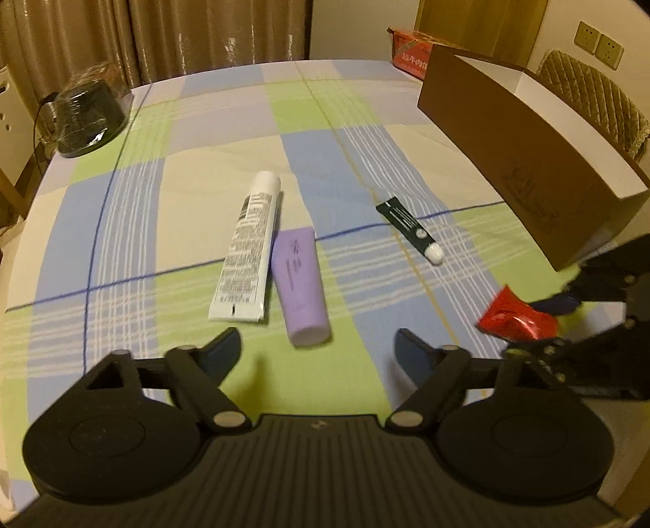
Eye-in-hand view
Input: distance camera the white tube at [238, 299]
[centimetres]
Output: 21.3 centimetres
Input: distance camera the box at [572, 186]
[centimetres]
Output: 21.7 centimetres
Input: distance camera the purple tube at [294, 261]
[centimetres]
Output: 22.7 centimetres
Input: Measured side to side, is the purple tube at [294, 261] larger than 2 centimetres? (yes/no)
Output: Yes
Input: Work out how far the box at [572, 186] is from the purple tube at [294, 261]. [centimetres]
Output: 28.1 centimetres
